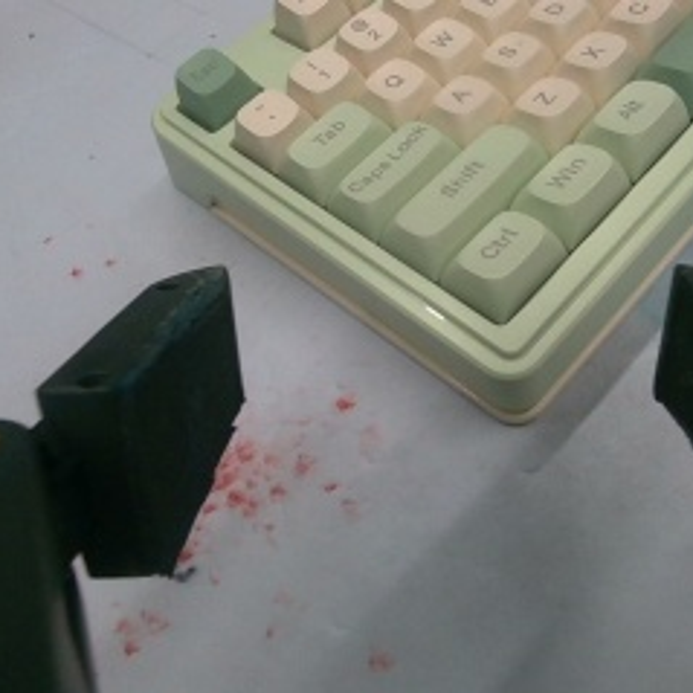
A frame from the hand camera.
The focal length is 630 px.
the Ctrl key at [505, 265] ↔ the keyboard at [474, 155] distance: 33 millimeters
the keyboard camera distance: 145 millimeters
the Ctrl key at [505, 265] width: 22 millimeters
